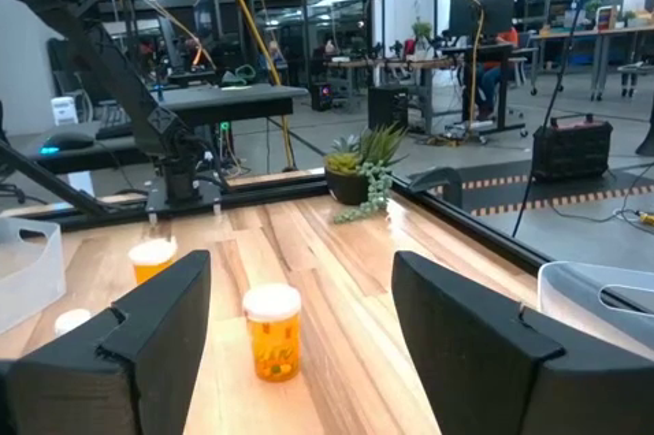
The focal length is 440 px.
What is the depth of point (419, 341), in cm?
9.1
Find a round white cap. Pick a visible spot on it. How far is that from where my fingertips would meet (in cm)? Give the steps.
Where the fingertips would meet: at (308, 266), depth ≈ 10.9 cm
Round white cap: at (153, 251), depth ≈ 47.2 cm
Forward = object depth - fingertip depth = 47.2 - 10.9 = 36.3 cm
Right of the fingertips ≈ -12.9 cm
Down from the fingertips ≈ 4.6 cm
Distance = √(forward² + right² + down²) = √(36.3² + (-12.9)² + 4.6²) = 38.8 cm
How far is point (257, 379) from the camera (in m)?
0.359
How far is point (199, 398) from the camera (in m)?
0.343
